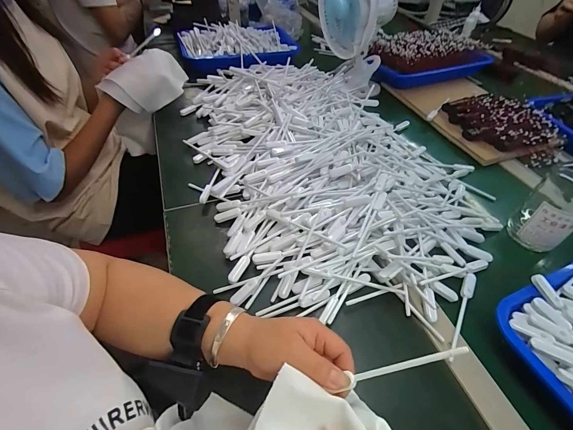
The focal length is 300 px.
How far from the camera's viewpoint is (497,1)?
161.0cm

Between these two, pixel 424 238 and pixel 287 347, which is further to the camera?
pixel 424 238

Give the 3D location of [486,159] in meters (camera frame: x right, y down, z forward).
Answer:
(0.433, -0.121, 0.639)

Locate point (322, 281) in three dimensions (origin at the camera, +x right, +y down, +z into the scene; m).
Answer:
(0.050, 0.091, 0.421)

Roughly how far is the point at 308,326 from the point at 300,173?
303 mm

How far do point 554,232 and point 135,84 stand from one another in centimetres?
81.8

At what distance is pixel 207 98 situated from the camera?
77.4 centimetres

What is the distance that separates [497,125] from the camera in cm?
67.3

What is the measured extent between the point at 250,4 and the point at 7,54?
47.58 inches

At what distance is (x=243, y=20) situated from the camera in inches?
49.27

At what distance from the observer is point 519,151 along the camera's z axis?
64.4 cm

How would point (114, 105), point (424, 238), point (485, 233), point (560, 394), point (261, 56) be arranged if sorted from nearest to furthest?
point (560, 394)
point (424, 238)
point (485, 233)
point (114, 105)
point (261, 56)

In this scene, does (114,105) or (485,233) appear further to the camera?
(114,105)

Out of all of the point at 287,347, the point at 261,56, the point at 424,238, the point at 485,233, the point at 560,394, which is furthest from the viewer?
the point at 261,56

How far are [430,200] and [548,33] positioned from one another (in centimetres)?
128.8

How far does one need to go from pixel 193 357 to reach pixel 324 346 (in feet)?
0.445

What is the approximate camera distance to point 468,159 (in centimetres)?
65.6

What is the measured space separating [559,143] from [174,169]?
872 millimetres

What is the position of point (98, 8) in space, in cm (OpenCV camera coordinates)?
(-72.5, -80.2, 118.5)

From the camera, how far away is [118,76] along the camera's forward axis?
63.7cm

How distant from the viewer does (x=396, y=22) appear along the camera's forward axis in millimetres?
1488

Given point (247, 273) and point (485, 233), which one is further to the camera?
point (485, 233)

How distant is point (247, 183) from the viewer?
1.782ft
